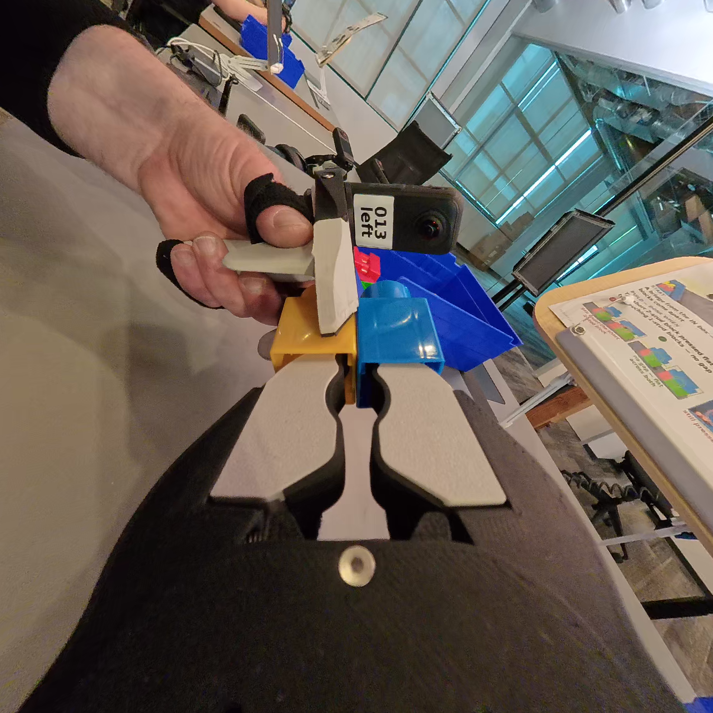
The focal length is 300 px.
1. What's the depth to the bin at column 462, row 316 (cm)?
38 centimetres
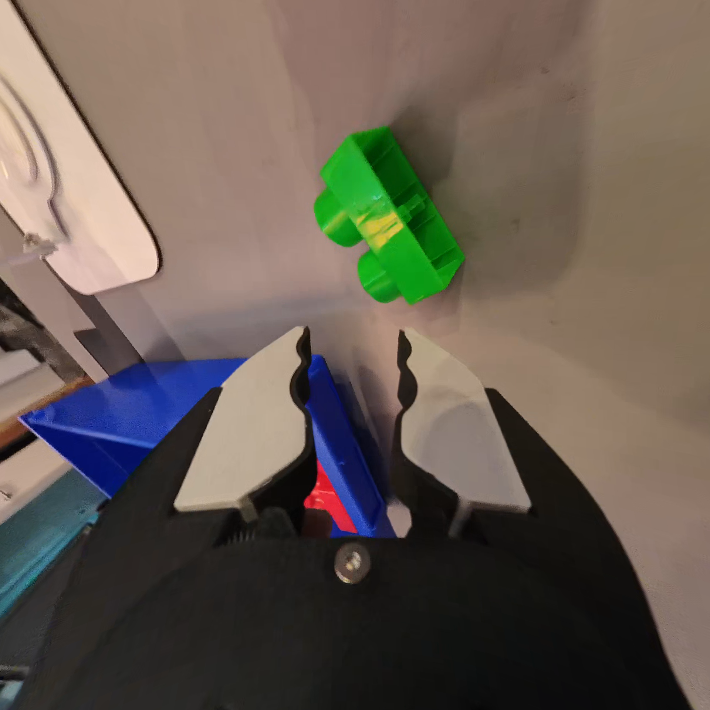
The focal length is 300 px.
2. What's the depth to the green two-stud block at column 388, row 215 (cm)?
11 centimetres
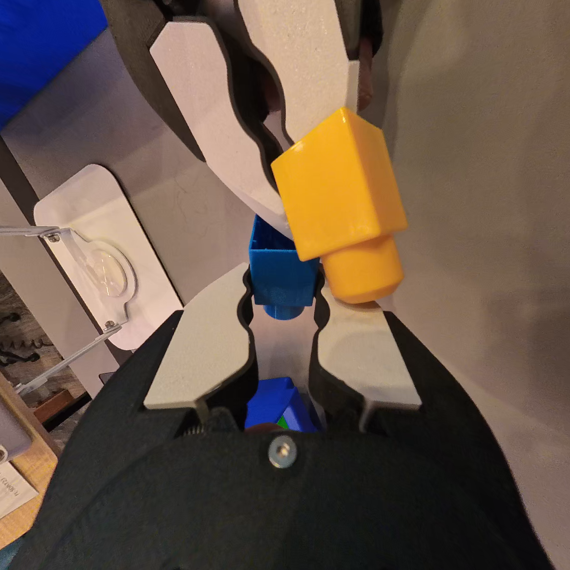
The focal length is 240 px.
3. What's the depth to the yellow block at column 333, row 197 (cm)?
8 centimetres
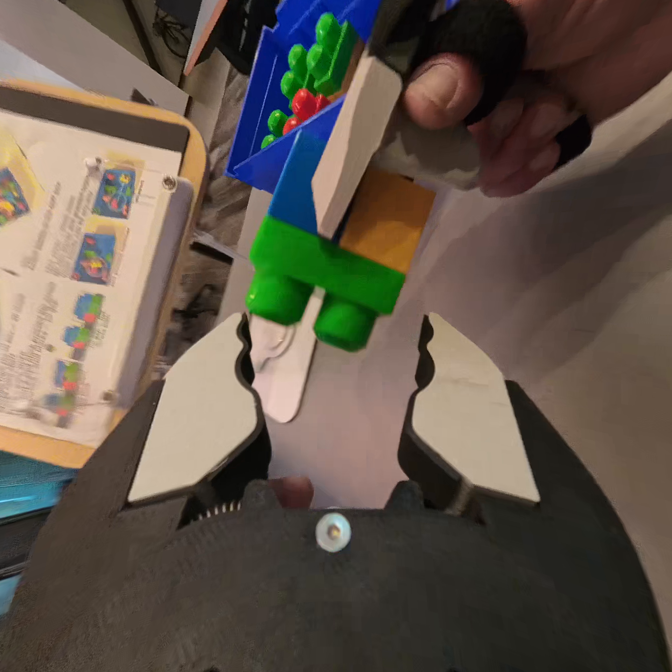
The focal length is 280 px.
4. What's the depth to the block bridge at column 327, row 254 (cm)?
11 centimetres
